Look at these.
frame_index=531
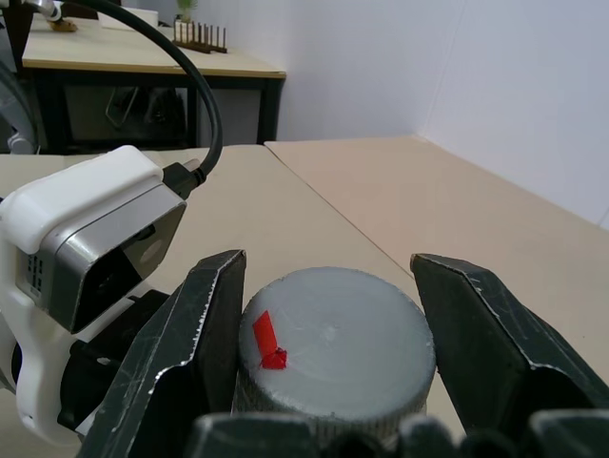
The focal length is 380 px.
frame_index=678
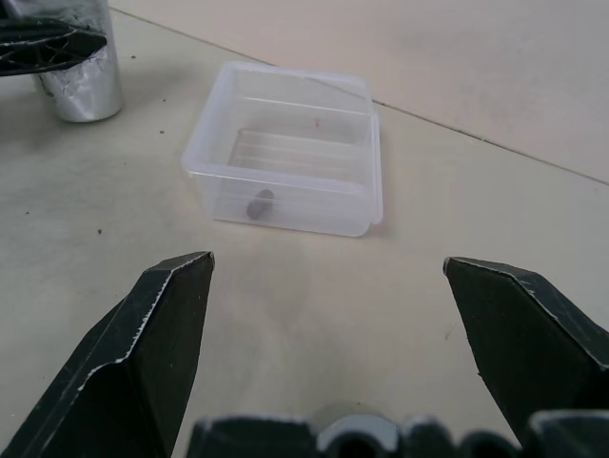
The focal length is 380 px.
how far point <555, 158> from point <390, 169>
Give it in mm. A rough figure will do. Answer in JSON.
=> {"result_mm": 134}
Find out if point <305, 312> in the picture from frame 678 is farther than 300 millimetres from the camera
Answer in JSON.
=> {"result": false}
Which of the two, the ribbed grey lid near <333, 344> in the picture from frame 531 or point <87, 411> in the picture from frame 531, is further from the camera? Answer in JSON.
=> {"result": "point <87, 411> in the picture from frame 531"}
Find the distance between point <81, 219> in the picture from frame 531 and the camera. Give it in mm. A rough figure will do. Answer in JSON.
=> {"result_mm": 100}
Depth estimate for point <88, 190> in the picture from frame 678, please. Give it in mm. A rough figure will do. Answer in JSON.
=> {"result_mm": 223}
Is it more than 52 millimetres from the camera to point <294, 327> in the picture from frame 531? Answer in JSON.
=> {"result": true}
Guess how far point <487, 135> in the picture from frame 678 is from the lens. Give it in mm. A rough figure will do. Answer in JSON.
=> {"result_mm": 296}
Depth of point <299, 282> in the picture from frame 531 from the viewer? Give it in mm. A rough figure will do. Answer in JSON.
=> {"result_mm": 95}
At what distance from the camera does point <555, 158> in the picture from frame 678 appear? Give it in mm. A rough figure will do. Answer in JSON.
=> {"result_mm": 283}
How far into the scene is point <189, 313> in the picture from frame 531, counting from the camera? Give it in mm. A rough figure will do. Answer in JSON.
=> {"result_mm": 67}
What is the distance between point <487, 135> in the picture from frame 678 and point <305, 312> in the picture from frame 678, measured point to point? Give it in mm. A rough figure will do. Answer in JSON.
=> {"result_mm": 214}
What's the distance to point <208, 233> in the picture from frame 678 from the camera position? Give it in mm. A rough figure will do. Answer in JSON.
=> {"result_mm": 213}
